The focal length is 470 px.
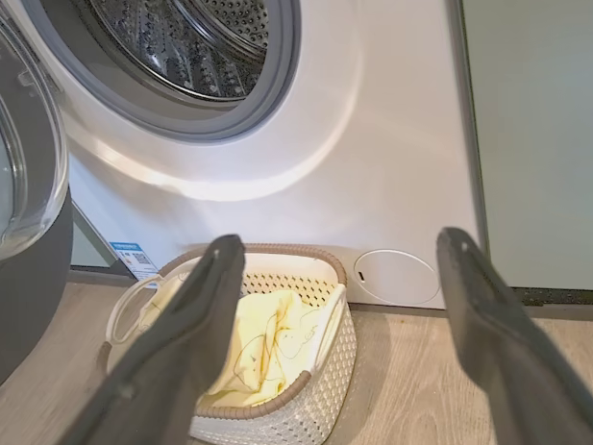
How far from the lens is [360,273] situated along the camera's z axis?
626 millimetres

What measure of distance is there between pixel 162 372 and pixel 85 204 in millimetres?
740

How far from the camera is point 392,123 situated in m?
0.442

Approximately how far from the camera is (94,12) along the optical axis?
0.580 m

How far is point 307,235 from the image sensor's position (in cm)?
60.9

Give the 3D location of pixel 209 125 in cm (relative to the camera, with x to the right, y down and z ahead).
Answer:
(-10.4, -11.6, 56.4)

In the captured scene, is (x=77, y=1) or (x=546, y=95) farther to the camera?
(x=77, y=1)

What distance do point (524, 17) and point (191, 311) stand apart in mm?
358

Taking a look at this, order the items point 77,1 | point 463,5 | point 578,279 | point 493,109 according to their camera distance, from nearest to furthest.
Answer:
point 463,5 < point 493,109 < point 578,279 < point 77,1

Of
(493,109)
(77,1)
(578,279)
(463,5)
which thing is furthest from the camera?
(77,1)

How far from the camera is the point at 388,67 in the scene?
0.403 metres

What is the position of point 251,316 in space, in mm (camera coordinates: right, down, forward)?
(-59, 124, 642)

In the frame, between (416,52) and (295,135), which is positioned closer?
(416,52)

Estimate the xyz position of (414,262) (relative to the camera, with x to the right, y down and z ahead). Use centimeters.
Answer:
(14.5, 5.0, 57.4)

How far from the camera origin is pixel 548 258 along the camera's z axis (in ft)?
1.613

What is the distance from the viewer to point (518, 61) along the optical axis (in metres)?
0.358

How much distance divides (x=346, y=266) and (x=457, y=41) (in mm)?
337

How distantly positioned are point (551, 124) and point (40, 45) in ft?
1.847

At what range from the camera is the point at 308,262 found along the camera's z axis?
620mm

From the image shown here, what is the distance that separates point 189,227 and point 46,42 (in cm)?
29.1

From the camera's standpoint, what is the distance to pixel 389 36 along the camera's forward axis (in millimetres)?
382

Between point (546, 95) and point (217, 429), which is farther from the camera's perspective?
point (217, 429)

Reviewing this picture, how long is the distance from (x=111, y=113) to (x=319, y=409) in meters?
0.434
